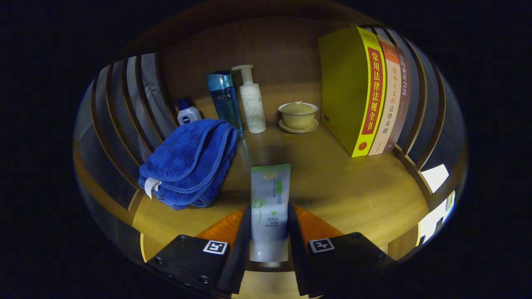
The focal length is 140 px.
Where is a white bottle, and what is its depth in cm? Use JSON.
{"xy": [250, 89], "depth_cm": 25.0}
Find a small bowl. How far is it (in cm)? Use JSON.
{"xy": [298, 111], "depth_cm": 25.0}
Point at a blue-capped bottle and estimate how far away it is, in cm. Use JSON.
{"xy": [218, 78], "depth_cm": 21.0}
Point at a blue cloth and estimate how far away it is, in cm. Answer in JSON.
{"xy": [189, 162], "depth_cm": 16.2}
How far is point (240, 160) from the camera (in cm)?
24.7
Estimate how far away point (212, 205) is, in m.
0.171
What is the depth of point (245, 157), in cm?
25.2
